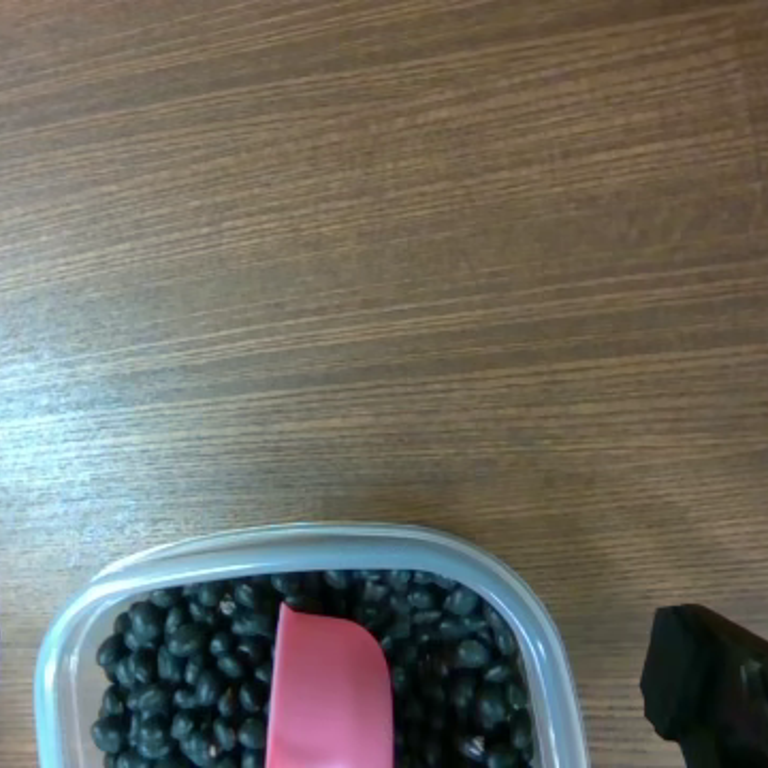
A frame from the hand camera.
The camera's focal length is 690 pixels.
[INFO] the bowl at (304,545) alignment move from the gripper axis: 1 cm to the left; 5 cm down
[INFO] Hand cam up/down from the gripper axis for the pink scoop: down
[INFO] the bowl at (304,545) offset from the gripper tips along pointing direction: 9 cm
